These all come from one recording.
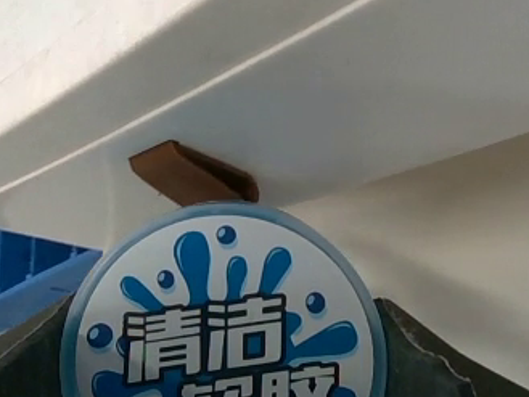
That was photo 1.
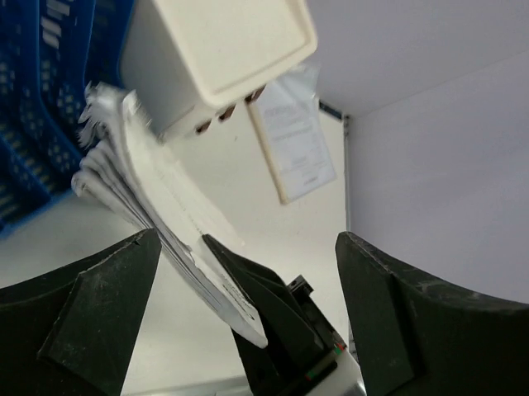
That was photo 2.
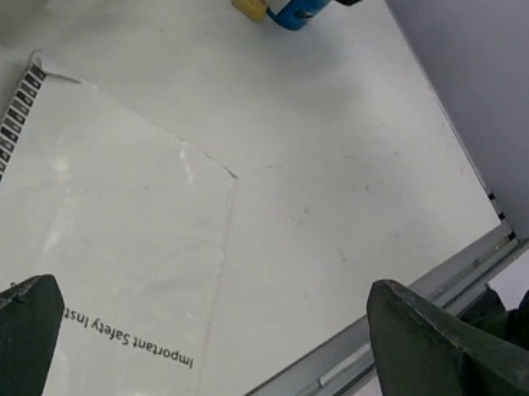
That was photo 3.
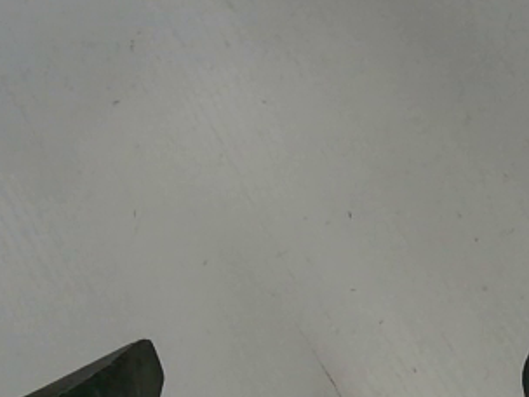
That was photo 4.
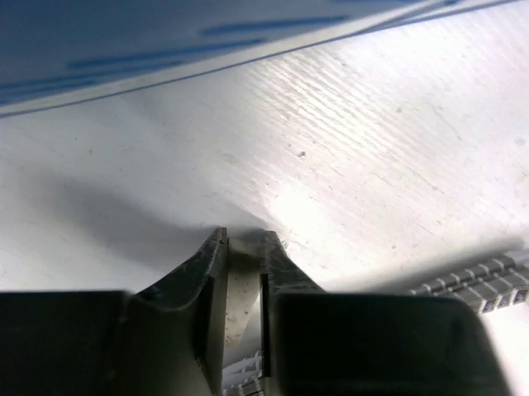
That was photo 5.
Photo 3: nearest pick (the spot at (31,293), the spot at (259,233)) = the spot at (31,293)
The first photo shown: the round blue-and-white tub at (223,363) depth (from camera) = 11 centimeters
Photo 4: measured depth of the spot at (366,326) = 29 centimeters
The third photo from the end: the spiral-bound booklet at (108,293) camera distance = 35 centimeters
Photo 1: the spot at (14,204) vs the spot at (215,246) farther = the spot at (14,204)
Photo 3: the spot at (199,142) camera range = 46 centimeters
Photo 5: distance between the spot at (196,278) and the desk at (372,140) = 10 centimeters
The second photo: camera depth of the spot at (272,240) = 73 centimeters
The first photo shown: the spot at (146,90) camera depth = 15 centimeters
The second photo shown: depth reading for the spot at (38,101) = 35 centimeters
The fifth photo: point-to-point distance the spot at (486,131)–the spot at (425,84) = 4 centimeters
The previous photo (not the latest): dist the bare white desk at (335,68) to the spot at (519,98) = 9 centimeters
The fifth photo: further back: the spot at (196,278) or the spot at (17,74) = the spot at (17,74)
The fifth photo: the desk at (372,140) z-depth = 14 centimeters
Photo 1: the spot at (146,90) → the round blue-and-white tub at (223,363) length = 7 centimeters
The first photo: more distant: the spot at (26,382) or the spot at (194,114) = the spot at (194,114)
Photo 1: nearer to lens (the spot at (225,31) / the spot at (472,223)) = the spot at (225,31)
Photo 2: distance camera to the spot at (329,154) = 92 centimeters
